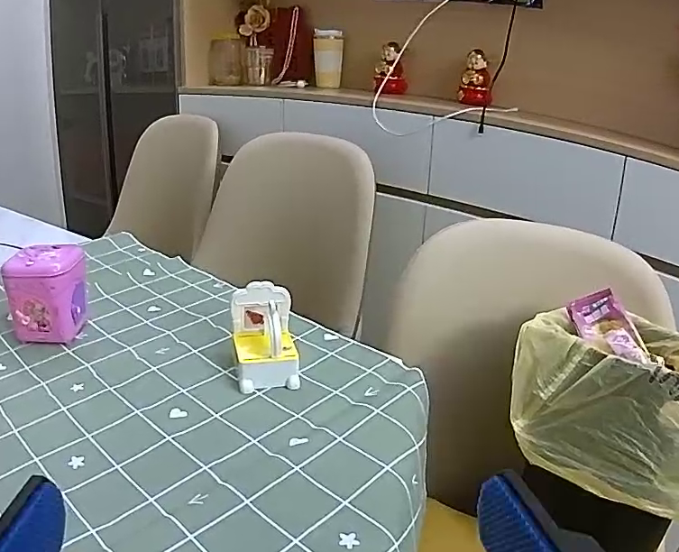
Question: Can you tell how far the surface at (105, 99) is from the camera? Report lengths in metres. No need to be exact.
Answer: 1.80 metres

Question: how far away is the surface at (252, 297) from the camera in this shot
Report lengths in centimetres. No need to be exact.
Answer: 51 centimetres

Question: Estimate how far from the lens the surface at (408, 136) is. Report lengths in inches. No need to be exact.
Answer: 47 inches

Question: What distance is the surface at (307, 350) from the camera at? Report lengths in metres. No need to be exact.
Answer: 0.56 metres

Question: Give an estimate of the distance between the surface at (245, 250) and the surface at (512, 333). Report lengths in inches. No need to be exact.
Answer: 29 inches

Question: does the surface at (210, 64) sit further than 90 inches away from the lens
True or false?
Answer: False

